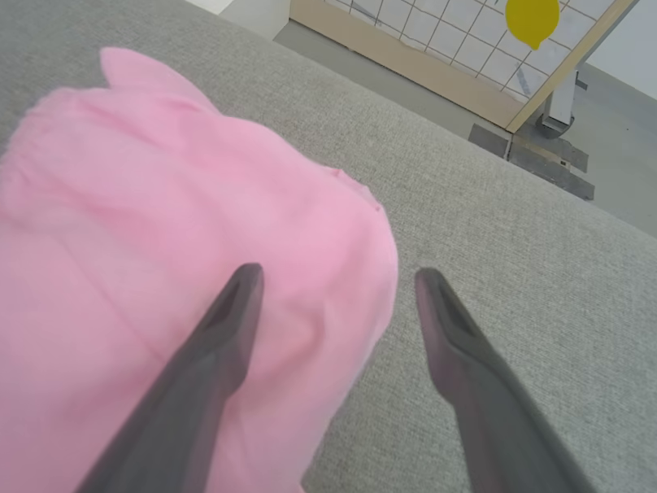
> What's the distance to the spot at (240, 346) from the camera position?
8.4cm
> camera to the spot at (361, 462) longer than camera to the spot at (593, 277)?
No
> So how far away from us is the spot at (597, 237) in this picture?
21.8cm
> What's the distance to the spot at (414, 170) from the camera position?
20.5cm
> How far back from the lens is the spot at (630, 316)?
19.4cm
